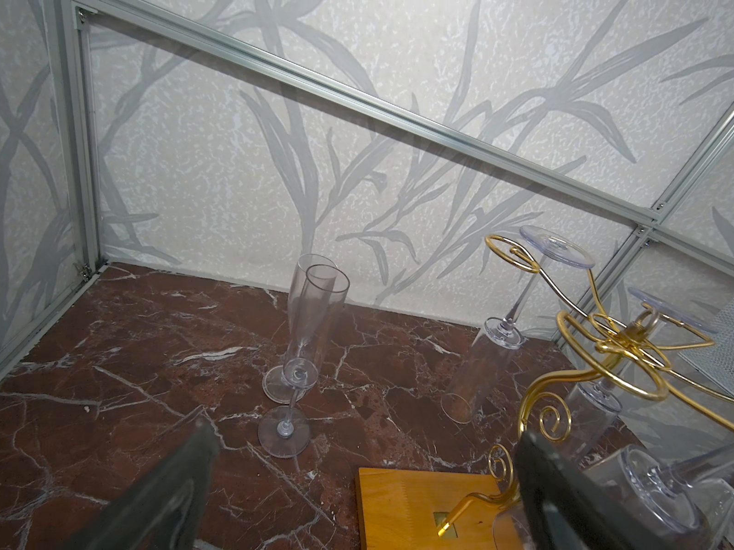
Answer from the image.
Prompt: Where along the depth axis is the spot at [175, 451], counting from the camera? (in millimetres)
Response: 82 mm.

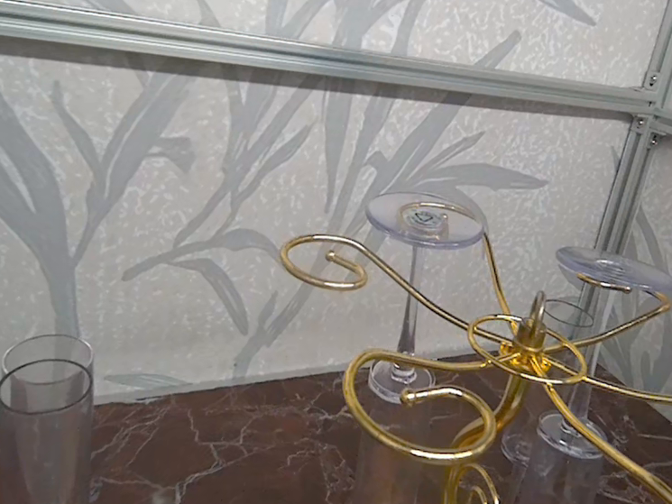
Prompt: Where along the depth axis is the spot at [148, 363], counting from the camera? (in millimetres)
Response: 763 mm.

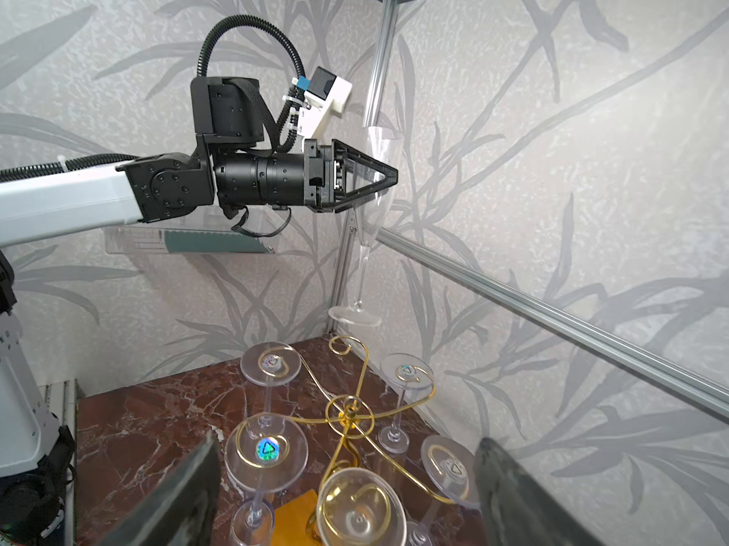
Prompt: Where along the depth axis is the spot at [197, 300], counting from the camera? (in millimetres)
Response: 798 mm.

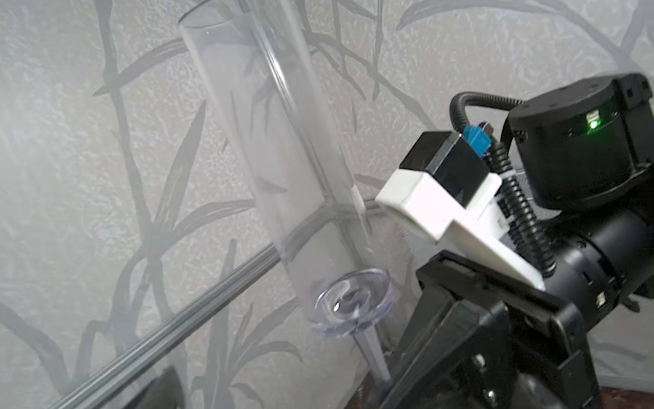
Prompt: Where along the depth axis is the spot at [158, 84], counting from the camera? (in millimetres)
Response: 748 mm.

